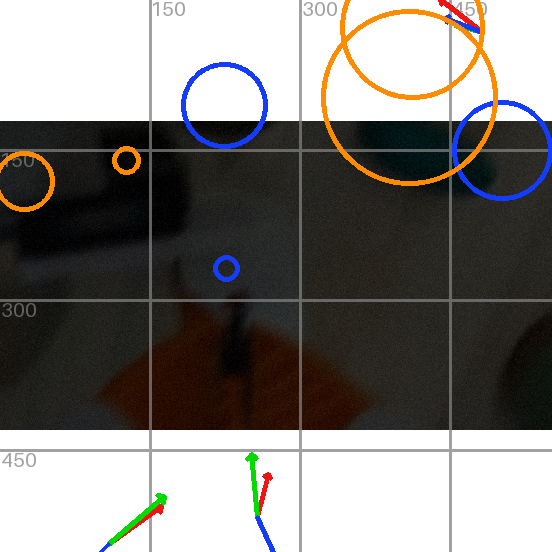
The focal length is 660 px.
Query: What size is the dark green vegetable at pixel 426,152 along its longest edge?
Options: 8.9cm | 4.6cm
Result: 8.9cm
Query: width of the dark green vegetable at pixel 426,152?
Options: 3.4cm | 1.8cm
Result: 3.4cm
